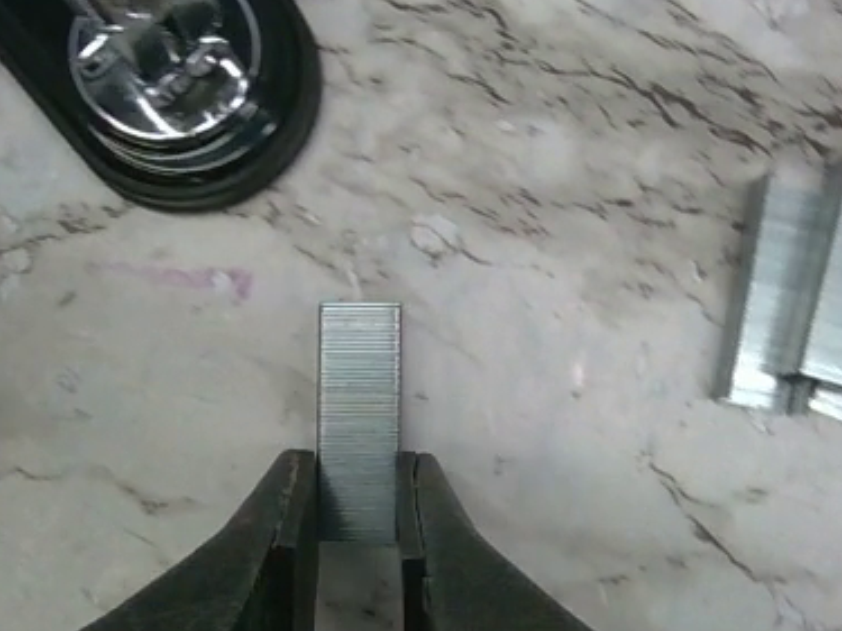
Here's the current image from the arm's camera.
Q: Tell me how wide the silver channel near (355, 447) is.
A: That'd be about 1.3 centimetres.
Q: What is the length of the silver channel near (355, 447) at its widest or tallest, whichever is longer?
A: 3.7 centimetres, roughly.
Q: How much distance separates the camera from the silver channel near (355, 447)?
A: Its depth is about 15.3 centimetres.
